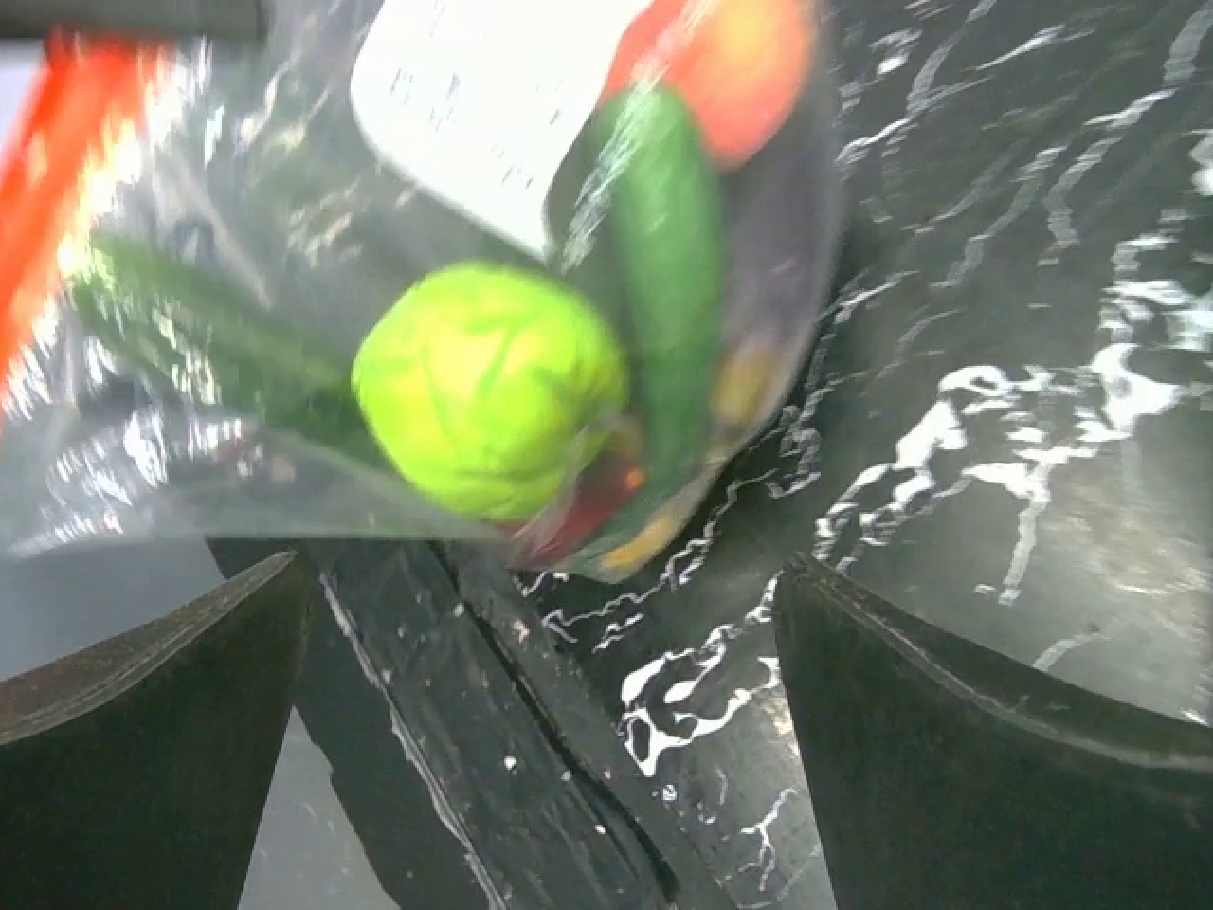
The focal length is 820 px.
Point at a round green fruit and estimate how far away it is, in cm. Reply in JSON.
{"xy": [489, 368], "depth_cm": 19.6}
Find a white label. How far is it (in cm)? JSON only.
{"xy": [478, 156], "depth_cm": 18.4}
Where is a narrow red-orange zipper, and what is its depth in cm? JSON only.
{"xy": [97, 76], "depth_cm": 15.5}
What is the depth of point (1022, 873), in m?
0.071
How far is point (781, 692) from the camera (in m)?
0.332
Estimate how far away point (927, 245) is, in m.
0.335
